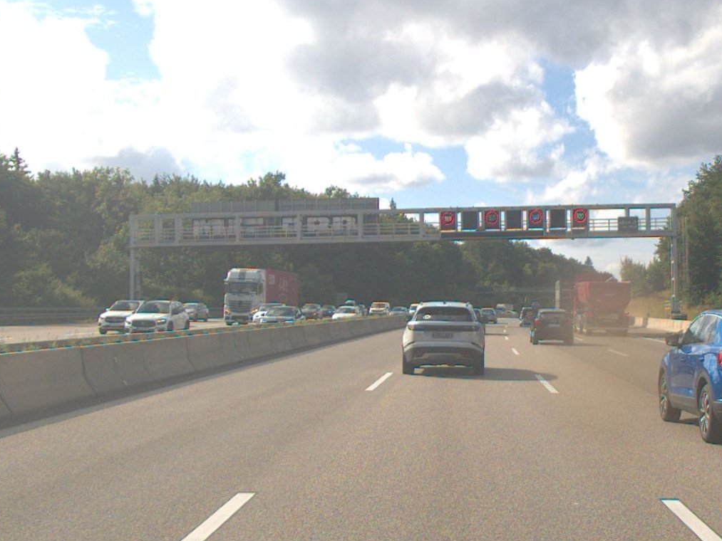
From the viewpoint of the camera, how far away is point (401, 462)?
37.5ft

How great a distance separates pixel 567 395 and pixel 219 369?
35.6 ft

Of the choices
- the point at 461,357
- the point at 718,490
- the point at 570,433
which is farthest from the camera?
the point at 461,357

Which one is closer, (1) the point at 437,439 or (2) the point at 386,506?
(2) the point at 386,506

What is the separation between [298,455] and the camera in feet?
39.8

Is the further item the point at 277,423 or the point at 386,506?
the point at 277,423

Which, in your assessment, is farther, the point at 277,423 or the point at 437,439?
the point at 277,423

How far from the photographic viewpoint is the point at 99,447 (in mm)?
12864

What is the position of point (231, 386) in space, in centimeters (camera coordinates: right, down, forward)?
(-249, 215, 2252)

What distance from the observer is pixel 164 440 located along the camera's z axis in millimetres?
13584

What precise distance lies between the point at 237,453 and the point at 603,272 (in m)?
63.5

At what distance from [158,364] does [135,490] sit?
1419 centimetres

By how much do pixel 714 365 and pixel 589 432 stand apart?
1.88m

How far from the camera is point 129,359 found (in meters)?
21.8

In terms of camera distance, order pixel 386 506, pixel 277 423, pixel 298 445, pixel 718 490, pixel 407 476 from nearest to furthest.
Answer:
1. pixel 386 506
2. pixel 718 490
3. pixel 407 476
4. pixel 298 445
5. pixel 277 423

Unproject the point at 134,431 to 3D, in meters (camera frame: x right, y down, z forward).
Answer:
(-2.74, 1.88, 14.30)

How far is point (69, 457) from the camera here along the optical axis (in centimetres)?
1199

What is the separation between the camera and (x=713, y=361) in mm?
13228

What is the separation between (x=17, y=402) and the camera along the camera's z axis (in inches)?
636

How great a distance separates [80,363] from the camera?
62.6ft

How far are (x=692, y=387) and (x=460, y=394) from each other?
22.8 feet

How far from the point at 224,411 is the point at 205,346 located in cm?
1084

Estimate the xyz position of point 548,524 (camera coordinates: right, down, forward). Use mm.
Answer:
(1349, 1756, 8194)
